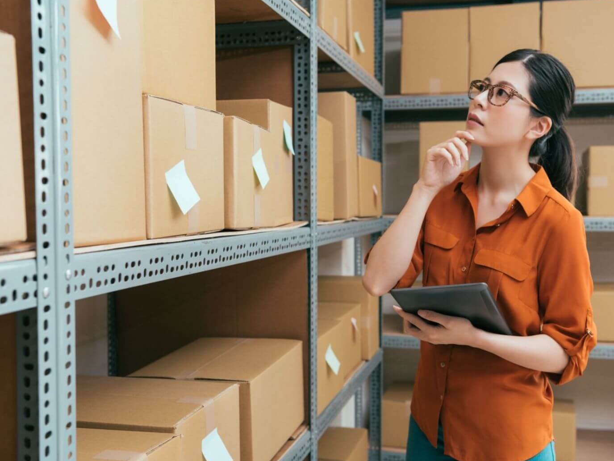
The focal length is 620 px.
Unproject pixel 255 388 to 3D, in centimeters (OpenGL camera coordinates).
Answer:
(-11, -32, -128)

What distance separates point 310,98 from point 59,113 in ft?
3.39

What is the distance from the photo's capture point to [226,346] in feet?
5.08

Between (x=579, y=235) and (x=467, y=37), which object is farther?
(x=467, y=37)

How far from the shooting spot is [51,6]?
66 centimetres

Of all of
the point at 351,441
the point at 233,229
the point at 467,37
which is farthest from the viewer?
the point at 467,37

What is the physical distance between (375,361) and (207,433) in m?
1.60

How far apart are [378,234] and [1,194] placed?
2.39 metres

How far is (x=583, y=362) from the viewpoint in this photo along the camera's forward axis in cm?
131

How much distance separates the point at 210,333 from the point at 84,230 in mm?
954

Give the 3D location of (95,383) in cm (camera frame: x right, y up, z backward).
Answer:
(-42, -31, -125)

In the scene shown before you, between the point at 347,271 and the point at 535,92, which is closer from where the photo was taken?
the point at 535,92

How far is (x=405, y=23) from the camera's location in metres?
2.81

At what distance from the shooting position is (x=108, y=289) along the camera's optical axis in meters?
0.77

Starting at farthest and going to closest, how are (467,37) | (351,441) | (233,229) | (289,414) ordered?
(467,37), (351,441), (289,414), (233,229)

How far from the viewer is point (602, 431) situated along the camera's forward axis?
3054 millimetres

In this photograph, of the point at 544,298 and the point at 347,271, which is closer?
the point at 544,298

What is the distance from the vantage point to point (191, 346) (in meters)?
1.55

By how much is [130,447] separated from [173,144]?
1.50ft

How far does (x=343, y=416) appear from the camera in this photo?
9.68 ft

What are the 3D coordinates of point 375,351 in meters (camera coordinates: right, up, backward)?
(0.29, -0.51, -2.61)

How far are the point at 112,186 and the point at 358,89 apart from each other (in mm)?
1959

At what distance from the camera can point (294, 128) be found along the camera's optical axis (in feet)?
5.36
